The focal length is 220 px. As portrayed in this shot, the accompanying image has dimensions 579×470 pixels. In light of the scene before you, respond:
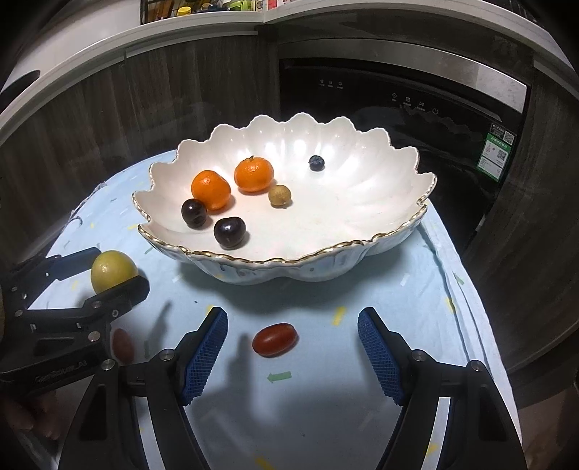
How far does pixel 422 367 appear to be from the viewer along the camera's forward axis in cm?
6.4

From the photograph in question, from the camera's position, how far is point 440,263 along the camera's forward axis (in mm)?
170

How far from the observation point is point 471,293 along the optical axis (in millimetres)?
146

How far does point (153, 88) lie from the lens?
13.70 inches

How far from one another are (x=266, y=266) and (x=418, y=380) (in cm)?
8.6

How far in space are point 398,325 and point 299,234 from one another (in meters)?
0.11

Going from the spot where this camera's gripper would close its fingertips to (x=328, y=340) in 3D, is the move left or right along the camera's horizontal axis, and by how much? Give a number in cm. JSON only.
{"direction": "right", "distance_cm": 2.4}

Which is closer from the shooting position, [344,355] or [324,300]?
[344,355]

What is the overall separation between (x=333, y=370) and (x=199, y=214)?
0.563ft

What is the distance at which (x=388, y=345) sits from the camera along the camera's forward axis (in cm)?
8.1

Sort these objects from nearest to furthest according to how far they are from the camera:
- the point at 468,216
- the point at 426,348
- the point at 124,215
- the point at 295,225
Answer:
the point at 426,348
the point at 295,225
the point at 124,215
the point at 468,216

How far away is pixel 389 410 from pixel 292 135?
1.077 feet

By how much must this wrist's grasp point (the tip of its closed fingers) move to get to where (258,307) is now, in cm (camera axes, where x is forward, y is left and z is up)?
(3.0, 2.5, -0.5)

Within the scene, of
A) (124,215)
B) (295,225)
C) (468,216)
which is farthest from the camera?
(468,216)

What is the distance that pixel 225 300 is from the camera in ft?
0.54

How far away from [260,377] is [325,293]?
7.7cm

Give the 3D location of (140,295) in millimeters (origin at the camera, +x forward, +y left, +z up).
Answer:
(128, 105, -32)

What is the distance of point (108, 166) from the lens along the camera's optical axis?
0.39m

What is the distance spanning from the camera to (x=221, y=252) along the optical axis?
18.5 cm

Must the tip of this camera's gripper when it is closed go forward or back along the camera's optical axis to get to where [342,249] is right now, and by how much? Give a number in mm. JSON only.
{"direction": "back", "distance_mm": 29}

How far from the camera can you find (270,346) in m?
0.13

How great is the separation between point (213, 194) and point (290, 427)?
0.681 ft

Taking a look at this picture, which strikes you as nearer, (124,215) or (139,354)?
(139,354)

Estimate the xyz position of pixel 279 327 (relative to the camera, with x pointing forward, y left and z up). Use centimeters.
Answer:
(13.4, 0.7, -4.8)

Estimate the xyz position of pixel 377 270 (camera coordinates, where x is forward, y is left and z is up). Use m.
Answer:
(0.173, -0.071, -0.017)

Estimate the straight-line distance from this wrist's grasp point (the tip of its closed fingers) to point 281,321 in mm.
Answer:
26
